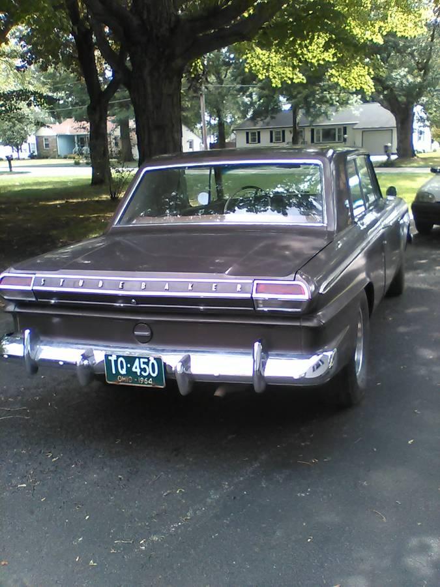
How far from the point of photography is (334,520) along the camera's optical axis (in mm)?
2742

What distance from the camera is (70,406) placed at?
13.4 feet

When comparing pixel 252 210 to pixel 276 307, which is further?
pixel 252 210

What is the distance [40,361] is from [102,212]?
10.7 meters

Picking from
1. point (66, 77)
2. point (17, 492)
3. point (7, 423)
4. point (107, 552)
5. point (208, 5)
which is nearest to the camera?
point (107, 552)

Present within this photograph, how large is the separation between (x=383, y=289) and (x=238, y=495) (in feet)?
8.56

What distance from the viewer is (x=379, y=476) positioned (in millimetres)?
3082

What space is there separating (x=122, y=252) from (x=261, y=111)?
40406 mm

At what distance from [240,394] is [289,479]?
111 cm

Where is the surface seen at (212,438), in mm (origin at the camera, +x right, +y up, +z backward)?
(-48, -896, -3559)

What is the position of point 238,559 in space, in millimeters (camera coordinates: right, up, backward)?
(82, -1159, -2506)

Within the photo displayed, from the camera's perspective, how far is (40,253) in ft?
29.5

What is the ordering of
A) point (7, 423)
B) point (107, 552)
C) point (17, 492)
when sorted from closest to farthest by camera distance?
point (107, 552), point (17, 492), point (7, 423)

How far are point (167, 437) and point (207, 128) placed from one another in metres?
69.1

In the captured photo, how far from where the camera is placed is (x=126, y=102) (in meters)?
46.2

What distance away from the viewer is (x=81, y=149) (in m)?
54.7

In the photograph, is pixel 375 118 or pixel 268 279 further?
pixel 375 118

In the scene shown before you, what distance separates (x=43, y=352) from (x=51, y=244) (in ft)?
22.3

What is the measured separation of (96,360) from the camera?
3.31 m

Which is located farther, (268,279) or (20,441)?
(20,441)

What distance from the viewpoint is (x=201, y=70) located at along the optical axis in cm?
1700

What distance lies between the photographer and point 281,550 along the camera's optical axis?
255 centimetres

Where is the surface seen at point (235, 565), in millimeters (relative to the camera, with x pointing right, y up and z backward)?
(67, -1168, -2477)
